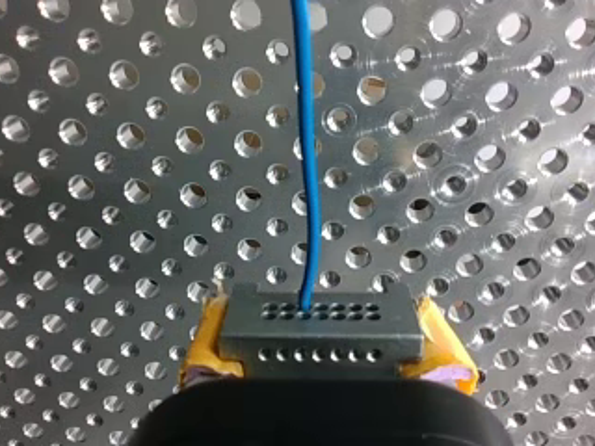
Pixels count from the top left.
Operator: Pixel (411, 218) vs pixel (134, 359), which is nearer the lens?
Robot: Pixel (411, 218).
Operator: Pixel (199, 207) vs pixel (525, 26), which is nearer the lens?
Robot: Pixel (525, 26).
Operator: Pixel (343, 56) vs pixel (10, 413), which is nearer the lens?
Robot: Pixel (343, 56).
Operator: Estimate the distance from the camera to pixel (476, 39).
Robot: 17.0cm.
